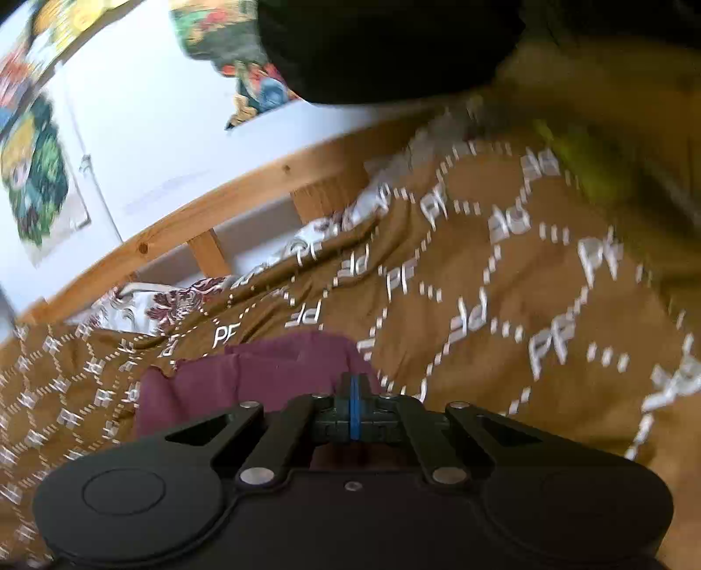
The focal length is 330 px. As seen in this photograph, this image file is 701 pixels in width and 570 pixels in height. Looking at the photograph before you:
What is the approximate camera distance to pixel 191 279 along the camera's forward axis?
1.726 ft

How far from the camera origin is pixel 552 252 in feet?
0.592

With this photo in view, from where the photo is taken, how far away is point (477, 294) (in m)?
0.212

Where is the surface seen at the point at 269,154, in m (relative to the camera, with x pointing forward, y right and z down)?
(0.494, -0.142, -0.245)

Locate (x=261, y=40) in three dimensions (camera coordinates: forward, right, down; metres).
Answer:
(0.228, -0.089, -0.250)

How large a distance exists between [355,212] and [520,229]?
23.8 centimetres

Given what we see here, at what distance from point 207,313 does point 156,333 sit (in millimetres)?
140

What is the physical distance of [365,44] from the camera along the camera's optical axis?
18.9cm

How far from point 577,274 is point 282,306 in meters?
0.256

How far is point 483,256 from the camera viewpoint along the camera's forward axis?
0.703ft

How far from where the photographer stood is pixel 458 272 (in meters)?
0.226

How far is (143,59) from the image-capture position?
0.378 metres

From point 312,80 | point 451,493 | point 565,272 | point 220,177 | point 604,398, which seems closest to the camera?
point 451,493

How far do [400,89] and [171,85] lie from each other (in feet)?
1.482

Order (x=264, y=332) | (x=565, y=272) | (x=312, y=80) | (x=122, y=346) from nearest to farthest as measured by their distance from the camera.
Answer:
1. (x=565, y=272)
2. (x=312, y=80)
3. (x=264, y=332)
4. (x=122, y=346)

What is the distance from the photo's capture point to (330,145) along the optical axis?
0.442m

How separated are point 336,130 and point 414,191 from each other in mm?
290

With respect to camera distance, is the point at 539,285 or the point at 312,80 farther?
the point at 312,80

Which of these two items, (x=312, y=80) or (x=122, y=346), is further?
(x=122, y=346)

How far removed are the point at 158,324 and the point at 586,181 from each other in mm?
575

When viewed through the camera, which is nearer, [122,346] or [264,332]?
[264,332]

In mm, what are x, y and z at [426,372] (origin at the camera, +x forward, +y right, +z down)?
(212, 48, 46)

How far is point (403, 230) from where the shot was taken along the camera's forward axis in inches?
11.06
